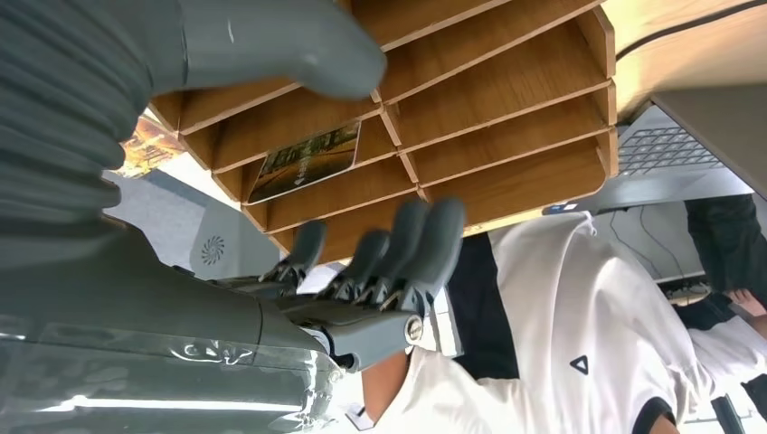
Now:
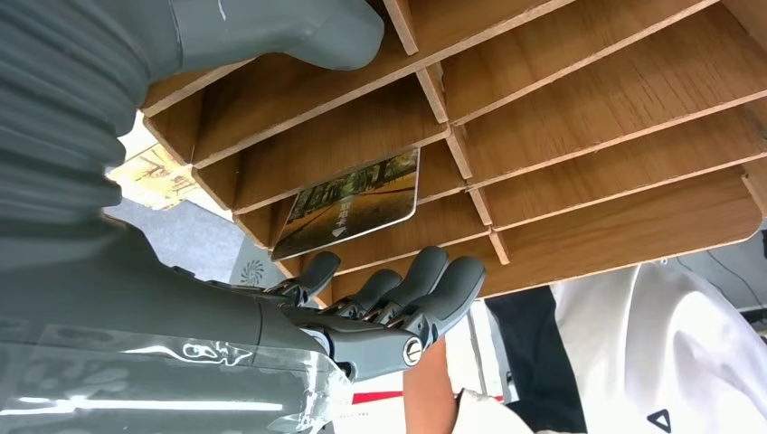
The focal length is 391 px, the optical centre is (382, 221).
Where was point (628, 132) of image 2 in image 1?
[509, 112]
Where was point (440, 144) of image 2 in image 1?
[376, 118]
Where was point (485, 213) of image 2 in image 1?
[412, 173]
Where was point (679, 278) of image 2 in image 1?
[604, 246]
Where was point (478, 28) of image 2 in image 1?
[399, 34]
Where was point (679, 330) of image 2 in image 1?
[600, 289]
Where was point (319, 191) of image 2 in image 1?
[284, 154]
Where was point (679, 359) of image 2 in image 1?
[599, 314]
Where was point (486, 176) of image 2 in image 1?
[411, 144]
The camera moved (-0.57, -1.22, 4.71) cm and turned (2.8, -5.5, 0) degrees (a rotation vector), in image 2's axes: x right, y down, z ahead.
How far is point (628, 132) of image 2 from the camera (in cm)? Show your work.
Match in image 1: (509, 112)
Lens distortion: small
With the camera's turn undone = (509, 112) rotated by (-2.8, 5.5, 0) degrees = (550, 129)
Shift in x = 550 − 628 = -78 px
Pixels from centre = 550 − 382 = 168 px
Depth = (focal length × move right − pixels from centre × move ahead) / shift = (391 × (-0.57) − 168 × 4.71) / (-78) = (-222.87 − 791.28) / (-78) = -1014.15 / (-78) = 13.0 cm
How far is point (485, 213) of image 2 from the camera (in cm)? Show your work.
Match in image 1: (412, 173)
Lens distortion: small
With the camera's turn undone = (412, 173) rotated by (-2.8, 5.5, 0) degrees = (450, 192)
Shift in x = 450 − 485 = -35 px
Pixels from centre = 450 − 382 = 68 px
Depth = (focal length × move right − pixels from centre × move ahead) / shift = (391 × (-0.57) − 68 × 4.71) / (-35) = (-222.87 − 320.28) / (-35) = -543.15 / (-35) = 15.5 cm
